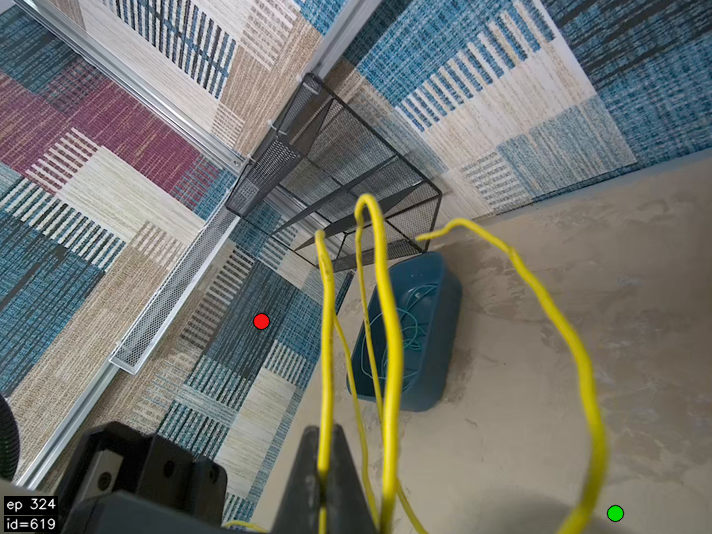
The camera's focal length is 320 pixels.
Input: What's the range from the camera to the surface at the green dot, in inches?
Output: 11 in
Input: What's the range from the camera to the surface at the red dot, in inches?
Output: 31 in
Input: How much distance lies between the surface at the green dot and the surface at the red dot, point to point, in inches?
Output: 27 in
